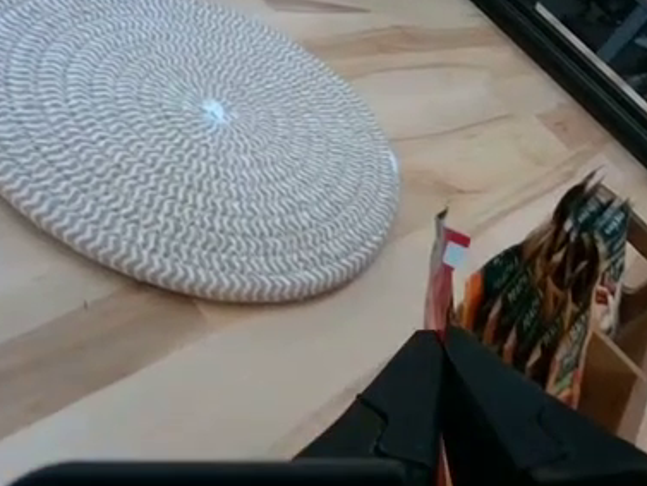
farther from camera: the spot at column 642, row 129 than the spot at column 639, row 315?
A) Yes B) No
Answer:
A
Which one's further back, the spot at column 441, row 112 or the spot at column 268, row 301?
A) the spot at column 441, row 112 B) the spot at column 268, row 301
Answer:
A
The spot at column 342, row 102 is less than 20 cm from camera, true?
A) Yes B) No
Answer:
B
Estimate depth: the spot at column 79, row 188.
A) 20.8 cm B) 30.7 cm
Answer:
A
Calculate the distance from the spot at column 79, row 188 to the spot at column 405, row 12.
A) 61.9 cm B) 35.3 cm
Answer:
B
Between the spot at column 639, row 315 and the spot at column 642, row 129, what's the distance?
A) 9.9 cm B) 5.5 cm C) 17.7 cm D) 31.8 cm
Answer:
D
The spot at column 405, row 12 is how far from the camera?
A) 47.1 cm B) 91.2 cm
Answer:
A
